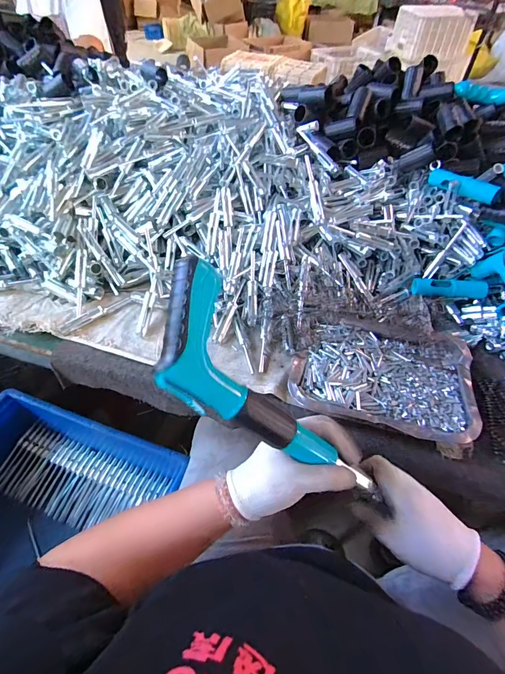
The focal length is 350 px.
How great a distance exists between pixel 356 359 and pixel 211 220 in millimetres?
358

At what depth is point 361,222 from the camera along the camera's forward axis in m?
0.655

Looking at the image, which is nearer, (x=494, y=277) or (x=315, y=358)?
(x=315, y=358)

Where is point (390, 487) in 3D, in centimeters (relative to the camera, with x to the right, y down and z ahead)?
(14.3, 15.6, 36.5)

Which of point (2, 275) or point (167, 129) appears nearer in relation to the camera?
point (2, 275)

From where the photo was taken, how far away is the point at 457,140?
0.705 m

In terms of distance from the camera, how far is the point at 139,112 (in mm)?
682

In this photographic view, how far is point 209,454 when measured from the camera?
559 mm

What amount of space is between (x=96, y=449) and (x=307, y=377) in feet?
1.572

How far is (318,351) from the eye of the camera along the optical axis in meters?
0.539

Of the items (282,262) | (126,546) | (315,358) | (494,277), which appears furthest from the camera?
(494,277)

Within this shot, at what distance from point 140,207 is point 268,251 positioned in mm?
270

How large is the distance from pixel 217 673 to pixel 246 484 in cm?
14.8

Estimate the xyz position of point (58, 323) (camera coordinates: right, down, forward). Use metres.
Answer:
(-0.312, -0.022, 0.566)

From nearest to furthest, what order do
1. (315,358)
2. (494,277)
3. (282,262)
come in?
1. (315,358)
2. (282,262)
3. (494,277)

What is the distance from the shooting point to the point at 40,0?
4.964ft

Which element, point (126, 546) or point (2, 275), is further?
point (2, 275)

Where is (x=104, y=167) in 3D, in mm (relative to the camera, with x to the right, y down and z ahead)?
(-290, -331, 688)

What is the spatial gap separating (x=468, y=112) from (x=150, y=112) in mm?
632

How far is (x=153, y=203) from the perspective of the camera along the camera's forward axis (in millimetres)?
671

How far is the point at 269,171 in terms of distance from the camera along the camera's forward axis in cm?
69.6

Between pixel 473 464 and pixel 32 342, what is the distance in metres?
0.659

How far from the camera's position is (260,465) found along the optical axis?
350 mm
